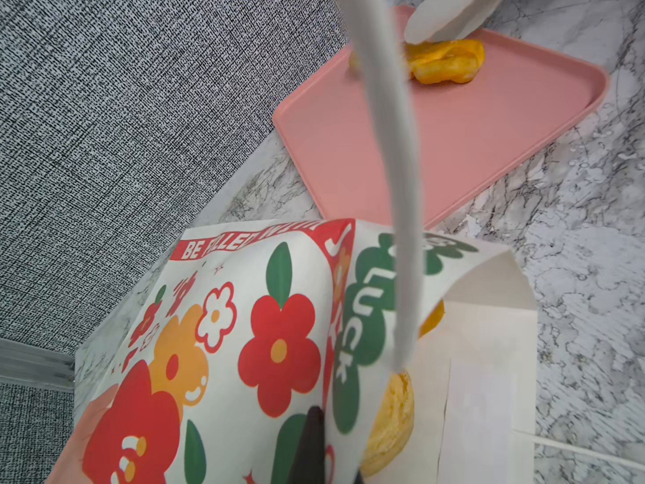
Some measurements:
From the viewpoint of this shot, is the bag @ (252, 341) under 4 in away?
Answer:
no
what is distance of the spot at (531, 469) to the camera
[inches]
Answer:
6.6 in
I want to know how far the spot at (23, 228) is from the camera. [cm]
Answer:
43.9 cm
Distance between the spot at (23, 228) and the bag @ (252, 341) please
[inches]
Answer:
19.7 in
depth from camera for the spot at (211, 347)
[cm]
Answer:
16.0 cm
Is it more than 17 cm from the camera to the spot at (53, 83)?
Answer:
yes
